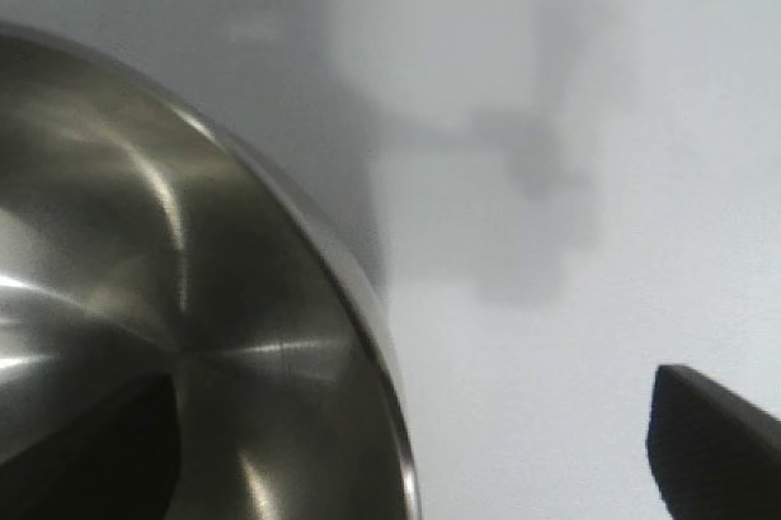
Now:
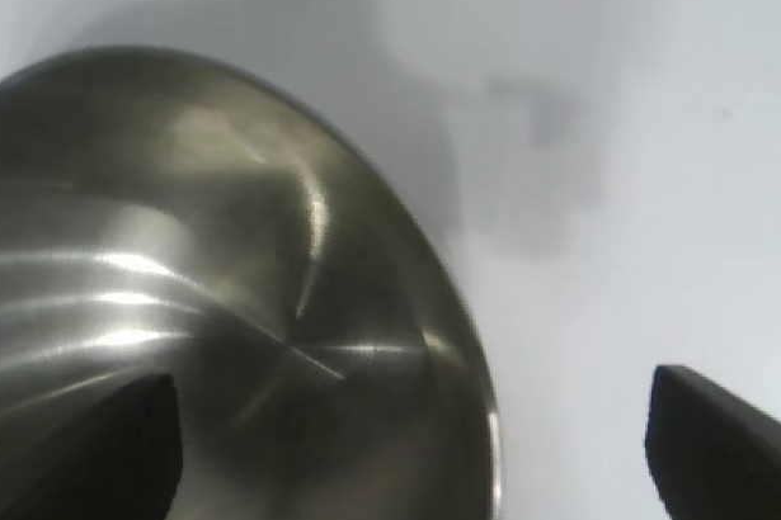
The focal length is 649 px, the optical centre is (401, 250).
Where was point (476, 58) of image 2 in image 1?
out of view
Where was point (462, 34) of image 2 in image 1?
out of view
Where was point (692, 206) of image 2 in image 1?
[425, 53]
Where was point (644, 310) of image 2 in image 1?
[390, 171]
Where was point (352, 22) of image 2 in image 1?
out of view
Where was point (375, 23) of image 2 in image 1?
out of view
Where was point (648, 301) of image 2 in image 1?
[393, 161]
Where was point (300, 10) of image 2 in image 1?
out of view
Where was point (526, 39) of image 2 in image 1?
out of view
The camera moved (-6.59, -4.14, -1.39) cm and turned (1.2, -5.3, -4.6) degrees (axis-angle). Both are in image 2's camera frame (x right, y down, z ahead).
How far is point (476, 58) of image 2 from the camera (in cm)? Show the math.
Match in image 1: out of view, so can't triangulate
Estimated depth: about 23.3 cm
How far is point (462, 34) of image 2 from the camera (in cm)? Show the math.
Match in image 1: out of view, so can't triangulate
Estimated depth: about 23.3 cm
